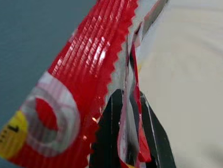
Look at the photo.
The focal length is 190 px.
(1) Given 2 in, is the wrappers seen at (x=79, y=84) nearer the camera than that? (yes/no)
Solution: no
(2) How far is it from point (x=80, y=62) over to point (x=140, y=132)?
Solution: 2 in
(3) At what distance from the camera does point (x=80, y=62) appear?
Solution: 4 in
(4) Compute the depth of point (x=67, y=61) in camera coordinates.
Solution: 4 in
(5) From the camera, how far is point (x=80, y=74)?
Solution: 4 in
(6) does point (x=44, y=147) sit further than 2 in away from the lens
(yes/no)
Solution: yes
